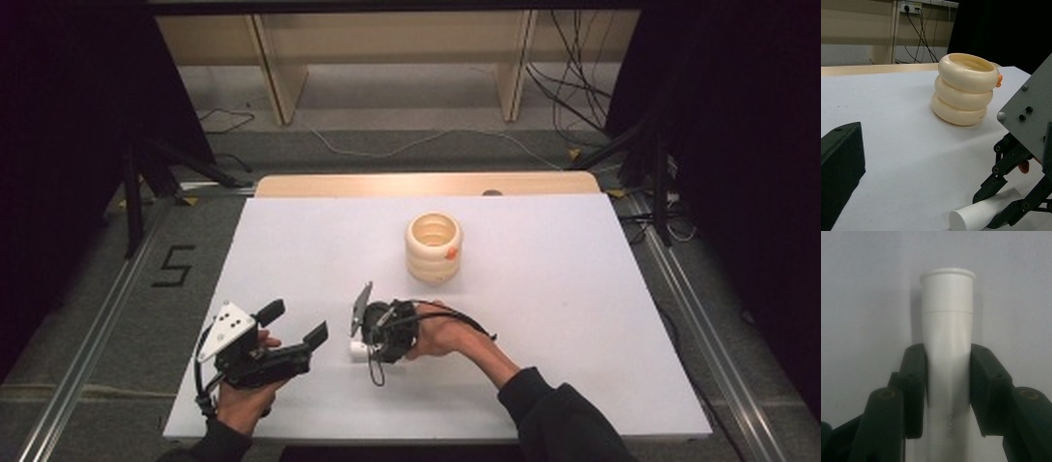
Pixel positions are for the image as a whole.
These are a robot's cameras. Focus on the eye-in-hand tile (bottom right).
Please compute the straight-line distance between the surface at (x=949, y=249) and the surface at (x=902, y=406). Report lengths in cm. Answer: approx. 10.0 centimetres
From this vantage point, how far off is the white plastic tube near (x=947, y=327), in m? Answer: approx. 0.077 metres
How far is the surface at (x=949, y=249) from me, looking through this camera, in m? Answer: approx. 0.124 metres
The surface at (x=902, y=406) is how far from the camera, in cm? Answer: approx. 6.0 centimetres
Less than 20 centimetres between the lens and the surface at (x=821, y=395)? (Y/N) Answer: Y
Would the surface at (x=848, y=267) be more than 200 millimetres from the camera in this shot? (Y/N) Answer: N
